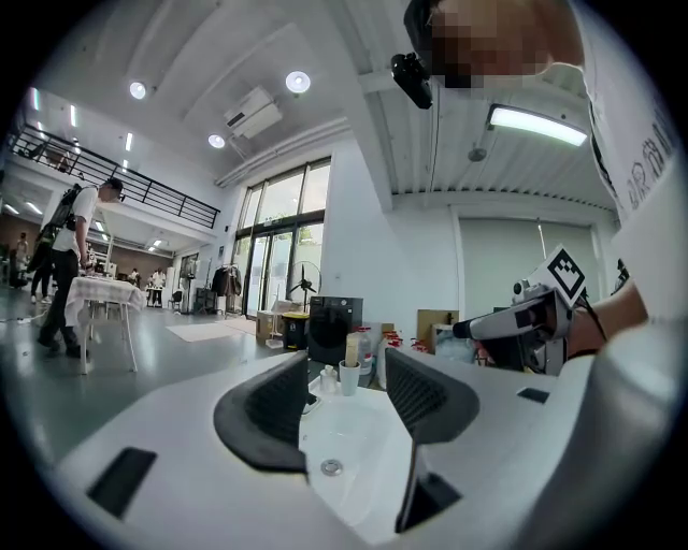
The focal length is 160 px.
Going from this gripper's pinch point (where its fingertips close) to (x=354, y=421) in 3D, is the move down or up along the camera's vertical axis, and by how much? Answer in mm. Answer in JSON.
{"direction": "down", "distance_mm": 377}

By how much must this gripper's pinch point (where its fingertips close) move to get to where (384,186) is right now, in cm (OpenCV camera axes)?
(53.2, -124.4, 189.6)

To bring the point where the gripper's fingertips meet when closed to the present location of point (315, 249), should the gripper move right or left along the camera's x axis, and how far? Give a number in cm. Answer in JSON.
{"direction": "left", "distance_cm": 63.0}

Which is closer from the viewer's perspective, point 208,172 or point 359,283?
point 359,283

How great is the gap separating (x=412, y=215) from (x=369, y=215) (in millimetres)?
742

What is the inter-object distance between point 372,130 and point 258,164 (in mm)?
4627

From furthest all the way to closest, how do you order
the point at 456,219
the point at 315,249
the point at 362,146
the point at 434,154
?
1. the point at 315,249
2. the point at 456,219
3. the point at 434,154
4. the point at 362,146

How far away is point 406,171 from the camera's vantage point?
1976 mm

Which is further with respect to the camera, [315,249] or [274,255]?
[274,255]

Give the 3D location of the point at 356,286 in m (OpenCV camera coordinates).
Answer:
(0.201, 0.200, 2.686)

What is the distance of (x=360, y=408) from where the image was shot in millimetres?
442

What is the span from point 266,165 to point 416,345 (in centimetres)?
583.7

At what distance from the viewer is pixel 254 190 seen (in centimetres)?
484.4

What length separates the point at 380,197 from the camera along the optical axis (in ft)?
7.463

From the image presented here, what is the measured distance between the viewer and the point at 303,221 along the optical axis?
11.838ft

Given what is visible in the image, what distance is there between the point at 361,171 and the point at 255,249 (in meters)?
3.420

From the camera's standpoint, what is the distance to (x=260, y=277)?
394.3 centimetres

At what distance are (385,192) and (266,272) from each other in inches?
129.77

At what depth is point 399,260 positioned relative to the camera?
2.485 metres

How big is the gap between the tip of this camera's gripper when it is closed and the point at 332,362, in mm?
1997

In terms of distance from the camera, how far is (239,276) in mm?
3968

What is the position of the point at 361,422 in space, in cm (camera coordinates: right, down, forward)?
(5.0, 43.0, 37.1)

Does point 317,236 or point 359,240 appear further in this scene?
point 317,236

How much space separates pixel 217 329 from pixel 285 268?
1.969 metres

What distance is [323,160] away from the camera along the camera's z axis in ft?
12.529

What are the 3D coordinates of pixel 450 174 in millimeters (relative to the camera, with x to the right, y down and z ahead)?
(1517, -1424, 1855)

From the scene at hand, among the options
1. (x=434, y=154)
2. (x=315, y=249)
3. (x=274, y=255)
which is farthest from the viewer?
(x=274, y=255)
